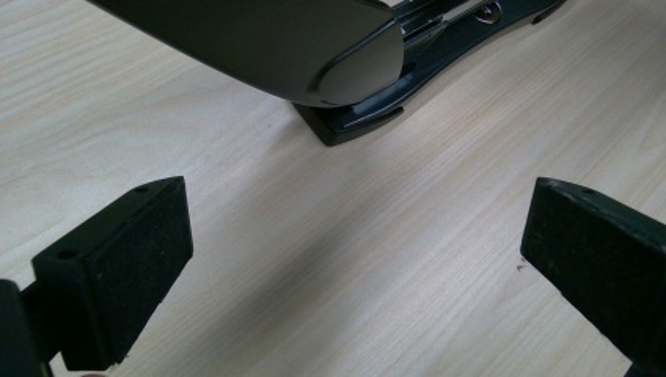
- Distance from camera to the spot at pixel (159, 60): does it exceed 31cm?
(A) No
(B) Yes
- A
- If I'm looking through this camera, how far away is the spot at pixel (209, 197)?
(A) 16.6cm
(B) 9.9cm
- A
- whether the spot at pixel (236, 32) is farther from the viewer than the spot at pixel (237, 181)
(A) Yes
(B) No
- B
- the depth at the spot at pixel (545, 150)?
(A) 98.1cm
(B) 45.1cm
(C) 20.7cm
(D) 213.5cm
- C
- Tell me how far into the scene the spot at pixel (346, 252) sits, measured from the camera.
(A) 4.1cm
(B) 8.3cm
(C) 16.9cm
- C
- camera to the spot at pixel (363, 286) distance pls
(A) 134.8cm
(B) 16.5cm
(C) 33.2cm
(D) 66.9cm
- B
